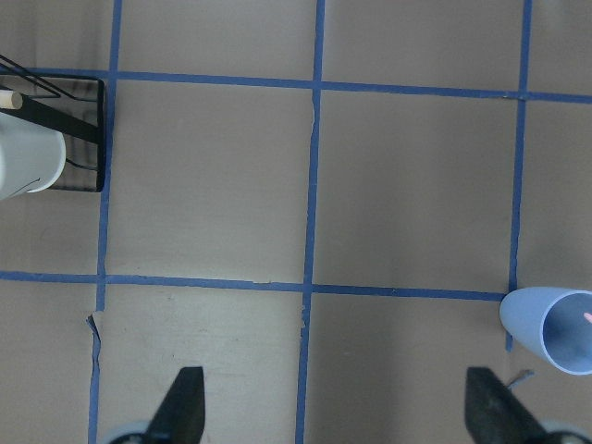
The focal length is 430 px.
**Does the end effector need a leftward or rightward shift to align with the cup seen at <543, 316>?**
Confirmed: right.

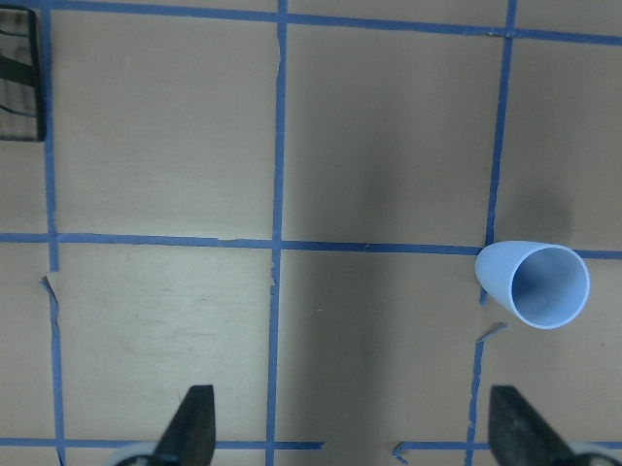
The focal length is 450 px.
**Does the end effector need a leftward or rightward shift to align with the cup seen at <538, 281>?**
Confirmed: right.

